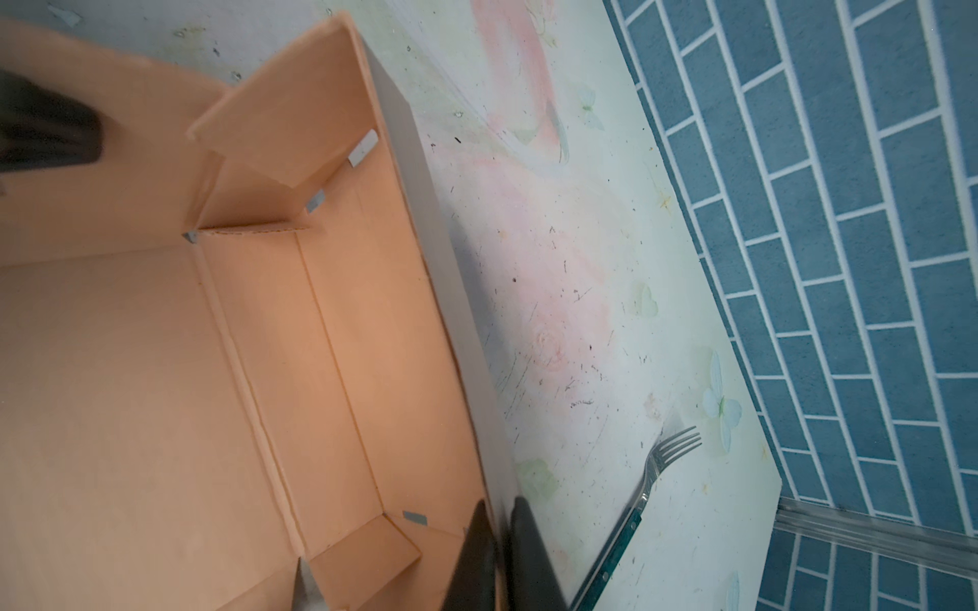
To line up with the gripper, the box seen at (249, 414) should be shifted sideways, as seen in the image, to the right.
Moving the fork seen at (677, 444) over to the box seen at (249, 414) requires a horizontal shift in the frame to the left.
the fork seen at (677, 444) is the destination; in depth from the camera, the box seen at (249, 414) goes farther
